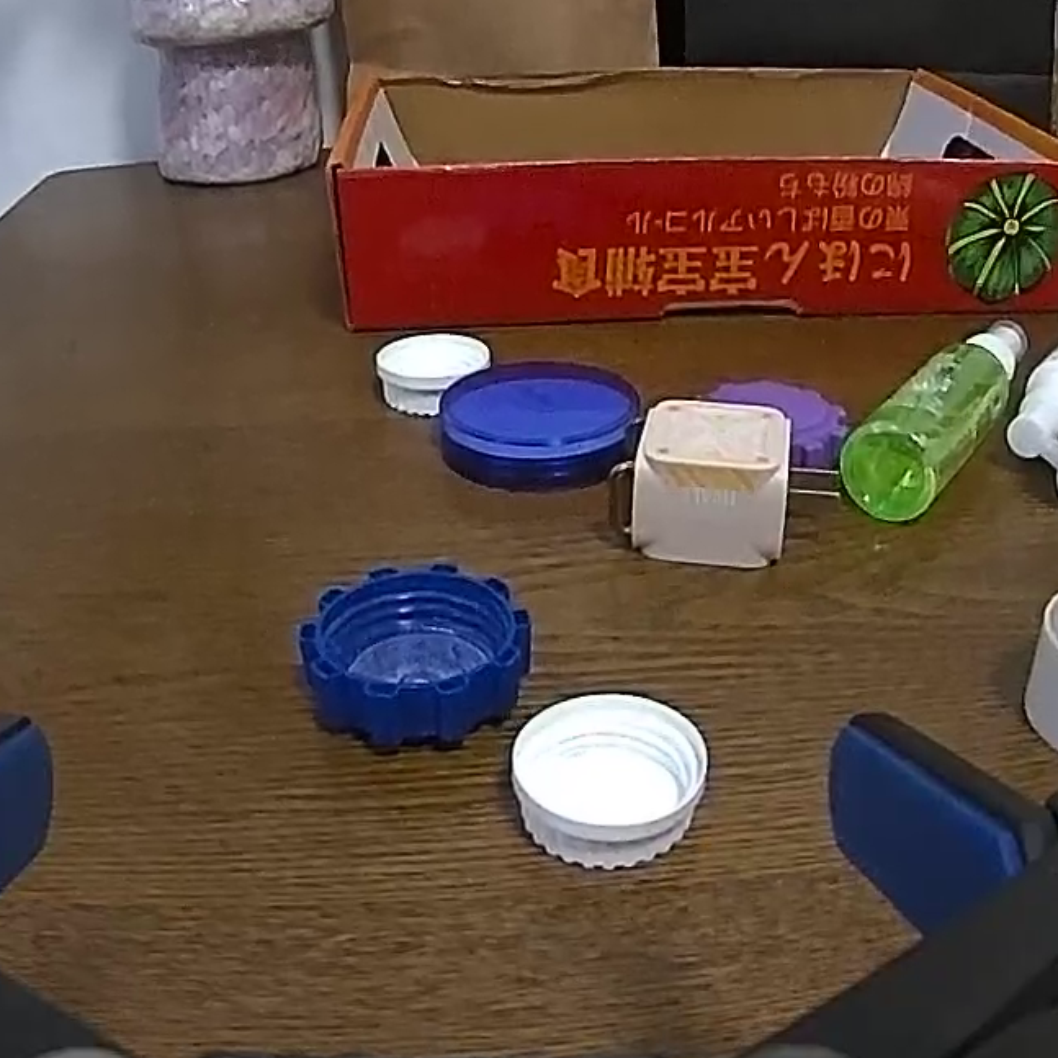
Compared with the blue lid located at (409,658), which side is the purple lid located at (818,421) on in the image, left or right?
right
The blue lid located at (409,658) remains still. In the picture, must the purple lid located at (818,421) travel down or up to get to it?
down
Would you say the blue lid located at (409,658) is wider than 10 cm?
no
